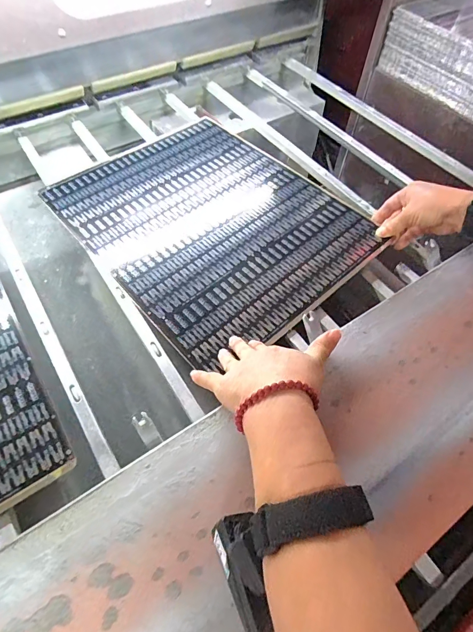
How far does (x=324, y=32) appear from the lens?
870mm

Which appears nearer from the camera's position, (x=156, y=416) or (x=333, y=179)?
(x=156, y=416)

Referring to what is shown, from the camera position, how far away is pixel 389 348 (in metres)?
0.383

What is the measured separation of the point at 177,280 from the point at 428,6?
78.6 centimetres

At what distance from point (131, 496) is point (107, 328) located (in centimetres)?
33.8

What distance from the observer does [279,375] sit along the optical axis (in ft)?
0.955

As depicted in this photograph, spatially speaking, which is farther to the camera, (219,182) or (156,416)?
(219,182)

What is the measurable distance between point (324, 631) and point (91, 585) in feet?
0.594

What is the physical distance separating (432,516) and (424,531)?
0.56 inches

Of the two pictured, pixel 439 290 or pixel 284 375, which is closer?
pixel 284 375

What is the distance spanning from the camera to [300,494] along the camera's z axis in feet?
0.726

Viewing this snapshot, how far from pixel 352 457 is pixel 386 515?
0.173 feet

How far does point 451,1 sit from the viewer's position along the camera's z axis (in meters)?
0.784

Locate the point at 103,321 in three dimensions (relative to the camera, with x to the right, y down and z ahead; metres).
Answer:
(-0.215, 0.008, 0.595)

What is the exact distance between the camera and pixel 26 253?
683 millimetres

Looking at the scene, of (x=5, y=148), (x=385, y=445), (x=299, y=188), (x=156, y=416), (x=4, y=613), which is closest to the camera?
(x=4, y=613)

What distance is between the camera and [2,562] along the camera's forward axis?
273 mm

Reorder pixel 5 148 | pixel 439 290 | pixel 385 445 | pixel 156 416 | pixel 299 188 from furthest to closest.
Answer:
pixel 5 148 → pixel 299 188 → pixel 156 416 → pixel 439 290 → pixel 385 445

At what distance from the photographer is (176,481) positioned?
307mm

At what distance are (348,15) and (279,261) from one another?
2.180 ft

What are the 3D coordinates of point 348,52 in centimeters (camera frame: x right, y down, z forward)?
(27.3, -64.1, 89.8)

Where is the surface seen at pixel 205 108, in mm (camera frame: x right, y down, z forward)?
(-74, -489, 871)

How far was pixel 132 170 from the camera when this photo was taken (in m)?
0.626
